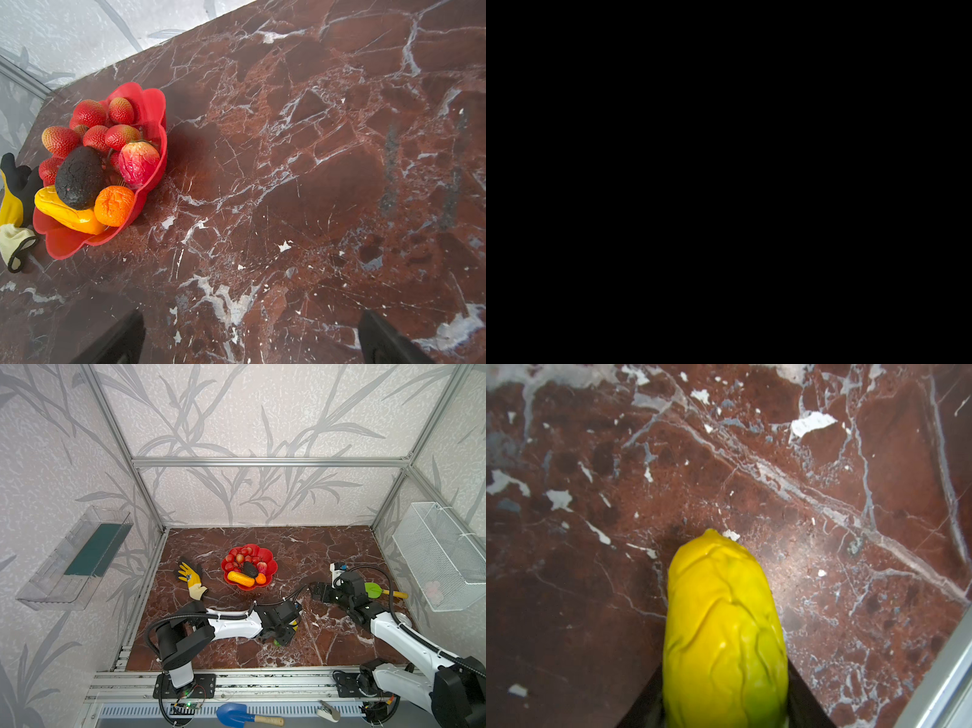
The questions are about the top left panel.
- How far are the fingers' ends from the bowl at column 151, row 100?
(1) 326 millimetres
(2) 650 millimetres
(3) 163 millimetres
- 1
